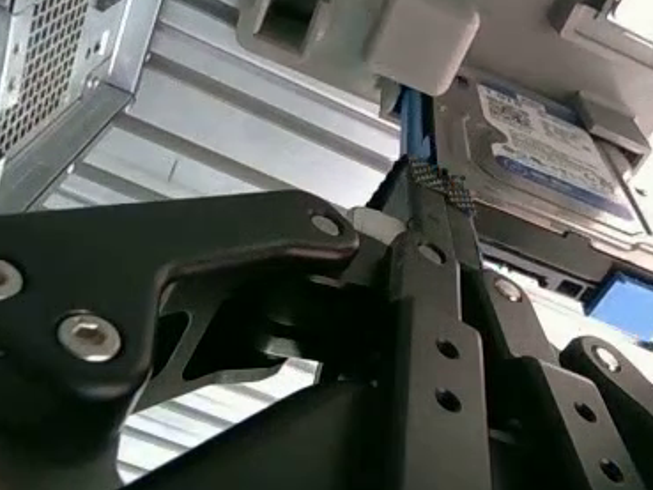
1. Would you say the spot at (310,402) sits under 50 millimeters away from the camera?
nope
2. depth of the spot at (436,480)
approx. 70 millimeters
3. Need the closer of the spot at (45,298) and the spot at (469,22) to the camera.
the spot at (45,298)
4. i need the depth for the spot at (133,32)
approx. 354 millimeters
